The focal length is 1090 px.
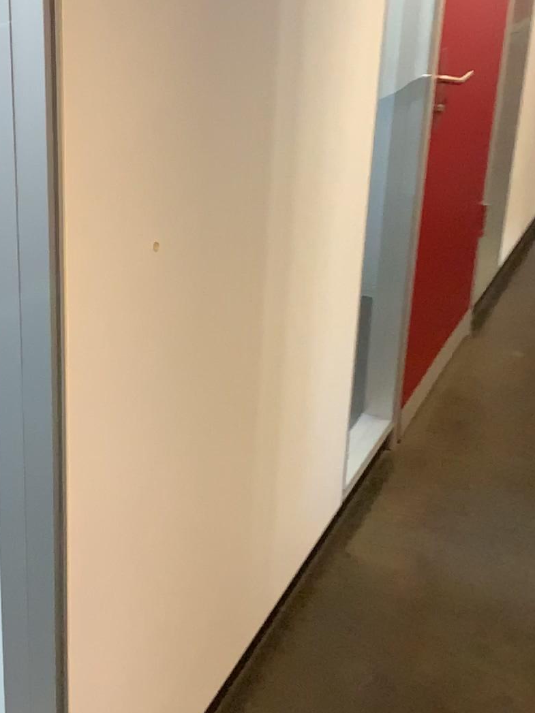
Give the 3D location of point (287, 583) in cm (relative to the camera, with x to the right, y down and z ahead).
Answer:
(4, 51, 251)

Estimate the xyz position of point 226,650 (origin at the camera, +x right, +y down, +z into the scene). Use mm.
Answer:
(-80, 562, 2136)

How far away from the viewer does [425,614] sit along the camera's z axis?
249 cm

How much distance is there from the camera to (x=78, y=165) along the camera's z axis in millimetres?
1242

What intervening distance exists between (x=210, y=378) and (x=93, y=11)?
0.72 meters

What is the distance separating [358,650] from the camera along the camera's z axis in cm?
237

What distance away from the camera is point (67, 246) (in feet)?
4.11

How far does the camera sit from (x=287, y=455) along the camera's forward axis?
2150 mm

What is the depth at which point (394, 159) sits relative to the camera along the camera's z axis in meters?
2.76

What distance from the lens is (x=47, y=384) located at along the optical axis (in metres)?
1.29

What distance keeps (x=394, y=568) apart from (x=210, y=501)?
0.89 metres

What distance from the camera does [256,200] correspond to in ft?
5.85

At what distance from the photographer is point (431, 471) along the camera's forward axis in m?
3.07

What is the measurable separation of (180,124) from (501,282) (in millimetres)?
3107

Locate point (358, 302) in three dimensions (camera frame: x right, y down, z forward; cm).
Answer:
(22, -13, 265)
